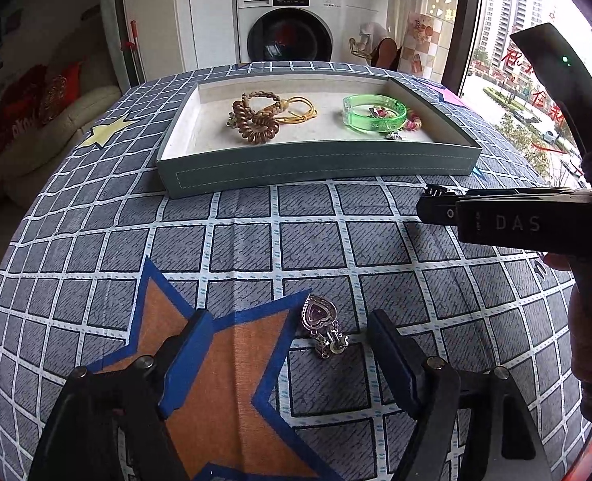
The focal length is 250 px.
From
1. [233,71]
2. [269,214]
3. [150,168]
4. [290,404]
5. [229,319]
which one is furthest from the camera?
[233,71]

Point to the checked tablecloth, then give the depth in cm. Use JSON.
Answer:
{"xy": [246, 248], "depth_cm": 14.7}

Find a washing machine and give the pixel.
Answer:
[290, 27]

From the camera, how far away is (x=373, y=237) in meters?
0.155

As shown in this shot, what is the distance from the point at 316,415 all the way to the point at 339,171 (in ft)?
0.534

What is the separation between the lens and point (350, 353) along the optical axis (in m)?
0.111

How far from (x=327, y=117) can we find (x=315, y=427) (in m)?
0.275

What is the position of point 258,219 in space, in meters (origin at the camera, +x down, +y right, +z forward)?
(-0.013, -0.024, 0.160)

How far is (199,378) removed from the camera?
0.100 m

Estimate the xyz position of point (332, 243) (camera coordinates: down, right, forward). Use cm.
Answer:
(0.2, 2.3, 15.2)

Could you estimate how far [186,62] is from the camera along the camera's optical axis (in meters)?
0.926

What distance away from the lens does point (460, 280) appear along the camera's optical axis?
0.136 metres

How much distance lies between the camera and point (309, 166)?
0.574 ft

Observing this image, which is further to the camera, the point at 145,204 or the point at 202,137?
the point at 202,137

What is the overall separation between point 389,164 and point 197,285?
167 millimetres

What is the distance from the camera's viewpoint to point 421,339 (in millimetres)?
114

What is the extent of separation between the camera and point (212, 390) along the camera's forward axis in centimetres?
9.7

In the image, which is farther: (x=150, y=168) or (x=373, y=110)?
(x=373, y=110)

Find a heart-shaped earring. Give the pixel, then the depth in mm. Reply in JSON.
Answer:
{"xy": [321, 325], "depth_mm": 114}

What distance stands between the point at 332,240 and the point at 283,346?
2.80 inches
